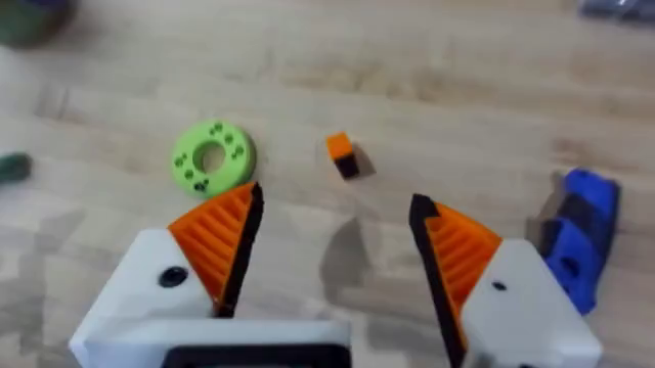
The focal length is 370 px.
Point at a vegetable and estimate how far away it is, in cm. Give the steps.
Pixel: (12, 167)
Endpoints: (16, 151), (16, 182)
Apparent size = 182 - 151 = 31 px
Actual size ≈ 3.7 cm
Depth = focal length * actual size / apparent size = 370 * 3.7 / 31 = 44.2 cm
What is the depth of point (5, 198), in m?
0.447
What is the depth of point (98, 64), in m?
0.475
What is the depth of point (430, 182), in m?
0.377
